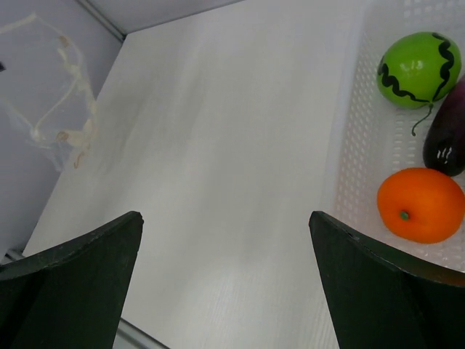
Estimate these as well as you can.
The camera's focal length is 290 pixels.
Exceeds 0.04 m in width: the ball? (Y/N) Y.
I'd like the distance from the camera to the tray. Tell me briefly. Roughly 0.317 m from the viewpoint.
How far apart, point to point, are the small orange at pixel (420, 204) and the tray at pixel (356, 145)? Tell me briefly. It's about 0.087 m.
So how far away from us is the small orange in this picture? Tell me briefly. 0.271 m.
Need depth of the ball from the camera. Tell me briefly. About 0.302 m.
